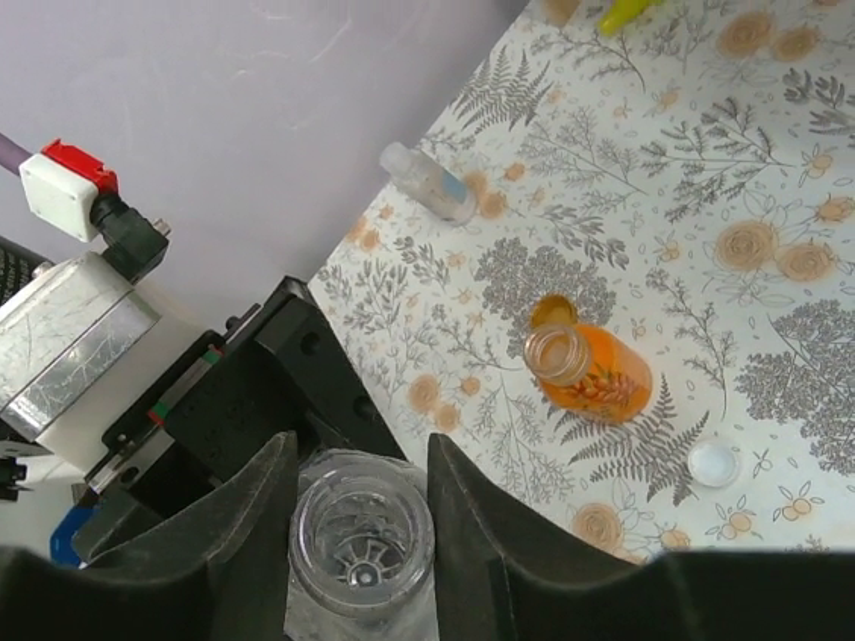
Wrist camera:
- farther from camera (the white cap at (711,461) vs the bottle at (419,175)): the bottle
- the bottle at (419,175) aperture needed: 0.040 m
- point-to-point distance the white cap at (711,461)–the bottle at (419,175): 0.346 m
